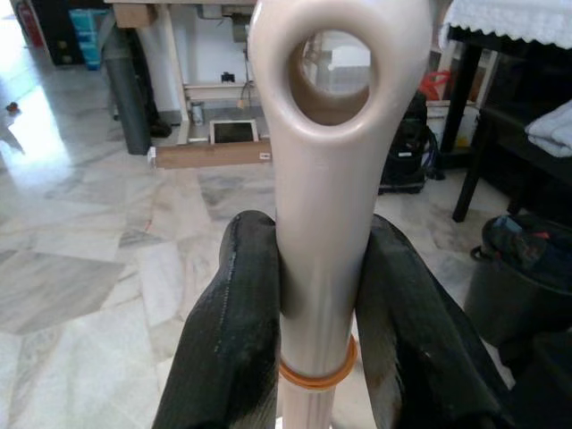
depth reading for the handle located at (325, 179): 6.5 cm
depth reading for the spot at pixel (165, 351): 91.3 cm
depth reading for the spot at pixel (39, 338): 94.2 cm
